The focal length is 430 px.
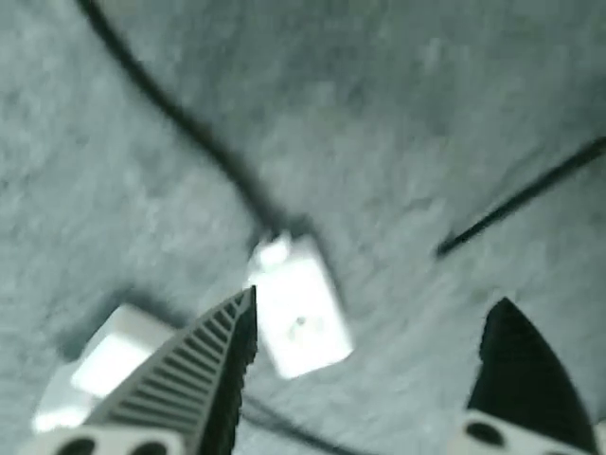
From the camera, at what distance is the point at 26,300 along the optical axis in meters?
0.177

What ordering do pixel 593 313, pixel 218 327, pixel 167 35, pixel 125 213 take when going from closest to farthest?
1. pixel 218 327
2. pixel 167 35
3. pixel 125 213
4. pixel 593 313

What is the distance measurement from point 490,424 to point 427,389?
145 mm

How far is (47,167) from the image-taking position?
0.157 m

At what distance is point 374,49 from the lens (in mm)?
147

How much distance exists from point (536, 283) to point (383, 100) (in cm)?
10.7

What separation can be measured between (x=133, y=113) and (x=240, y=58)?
4.2cm

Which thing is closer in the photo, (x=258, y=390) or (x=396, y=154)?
(x=396, y=154)

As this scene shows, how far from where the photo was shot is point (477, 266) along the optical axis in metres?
0.183

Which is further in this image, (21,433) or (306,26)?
(21,433)

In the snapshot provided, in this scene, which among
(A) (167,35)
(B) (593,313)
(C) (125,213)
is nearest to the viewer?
(A) (167,35)

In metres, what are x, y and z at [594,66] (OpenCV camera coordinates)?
(0.105, -0.058, 0.153)

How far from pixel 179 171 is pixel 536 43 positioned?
0.442 feet

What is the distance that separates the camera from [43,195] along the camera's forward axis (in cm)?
16.1

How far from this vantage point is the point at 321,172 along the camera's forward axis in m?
0.163

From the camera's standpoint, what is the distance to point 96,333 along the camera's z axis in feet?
0.609

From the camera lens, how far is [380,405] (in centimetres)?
21.1

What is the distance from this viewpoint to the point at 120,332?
162mm

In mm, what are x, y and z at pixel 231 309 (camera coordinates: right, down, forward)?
(-19, 22, 114)

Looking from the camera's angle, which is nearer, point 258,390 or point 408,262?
point 408,262

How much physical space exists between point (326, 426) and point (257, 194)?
0.415 ft

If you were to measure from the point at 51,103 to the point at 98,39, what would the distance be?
0.029 m

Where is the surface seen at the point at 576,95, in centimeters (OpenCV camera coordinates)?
(10.1, -4.9, 15.7)
